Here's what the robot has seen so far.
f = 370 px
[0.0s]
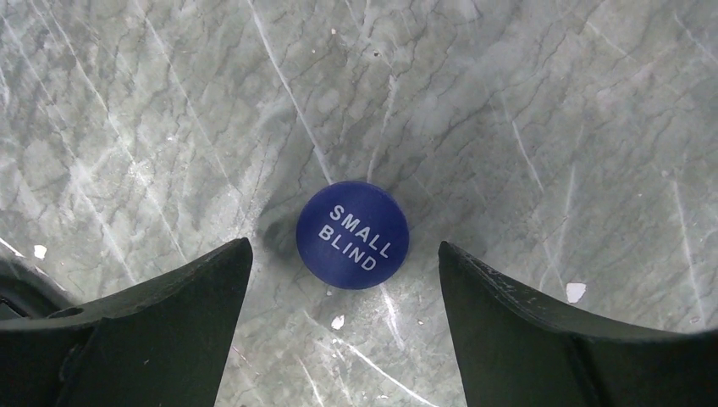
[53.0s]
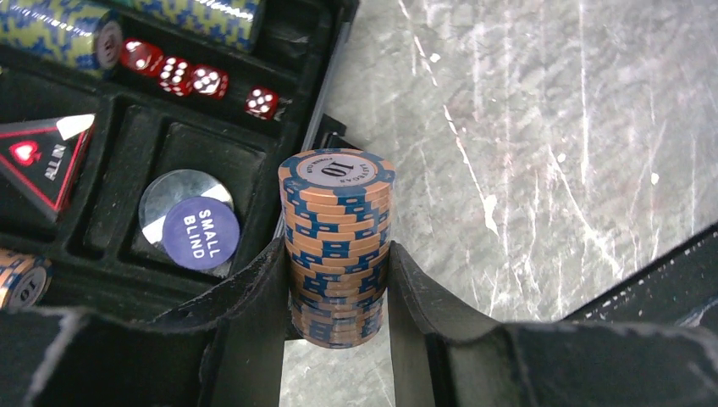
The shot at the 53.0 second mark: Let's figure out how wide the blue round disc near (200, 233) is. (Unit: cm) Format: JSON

{"answer_cm": 4.8}

